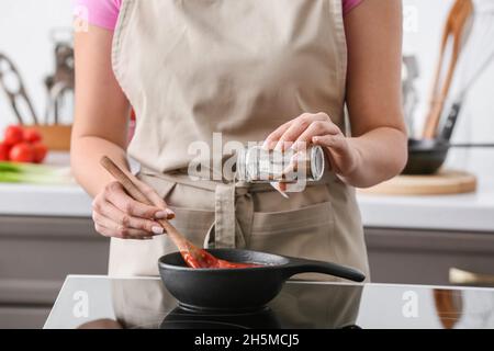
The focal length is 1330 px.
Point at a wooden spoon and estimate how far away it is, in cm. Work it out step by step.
Position in the image: (171, 231)
Edges: (101, 158), (208, 267)
Size in pixels = √((208 - 101)² + (267 - 158)²) = 153 px
Real size ≈ 20.1 cm
Depth = focal length × real size / size in pixels = 1330 × 20.1 / 153 = 174.7 cm
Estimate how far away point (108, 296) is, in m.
1.68
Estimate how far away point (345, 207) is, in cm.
209.5
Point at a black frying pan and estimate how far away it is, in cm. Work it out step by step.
Position in the image: (238, 280)
Edges: (166, 284), (359, 271)
Size in pixels = √((359 - 166)² + (284 - 271)²) = 193 px
Real size ≈ 23.4 cm
Depth = focal length × real size / size in pixels = 1330 × 23.4 / 193 = 161.3 cm
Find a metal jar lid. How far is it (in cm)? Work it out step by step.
Position in the image: (317, 162)
Edges: (317, 146), (317, 180)
Size in pixels = 180 - 146 = 34 px
Real size ≈ 4.4 cm
Depth = focal length × real size / size in pixels = 1330 × 4.4 / 34 = 172.1 cm
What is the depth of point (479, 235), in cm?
267.7
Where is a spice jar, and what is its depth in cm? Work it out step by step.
Position in the image: (280, 165)
Edges: (237, 166), (324, 163)
Size in pixels = √((324 - 237)² + (166 - 163)²) = 87 px
Real size ≈ 11.1 cm
Depth = focal length × real size / size in pixels = 1330 × 11.1 / 87 = 169.7 cm
